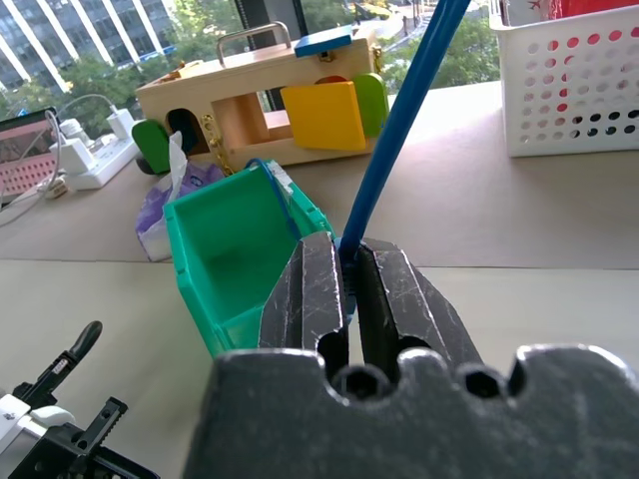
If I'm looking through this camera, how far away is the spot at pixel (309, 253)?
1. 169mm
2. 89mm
2

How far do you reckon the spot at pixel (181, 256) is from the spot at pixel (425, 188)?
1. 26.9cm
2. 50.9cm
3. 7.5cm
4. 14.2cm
1

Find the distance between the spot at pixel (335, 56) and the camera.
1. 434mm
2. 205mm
1

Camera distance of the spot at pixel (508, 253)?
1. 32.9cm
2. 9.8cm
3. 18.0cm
1

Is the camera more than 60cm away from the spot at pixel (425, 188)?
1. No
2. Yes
1

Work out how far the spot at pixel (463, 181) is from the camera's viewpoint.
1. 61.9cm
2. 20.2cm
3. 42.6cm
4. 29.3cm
3

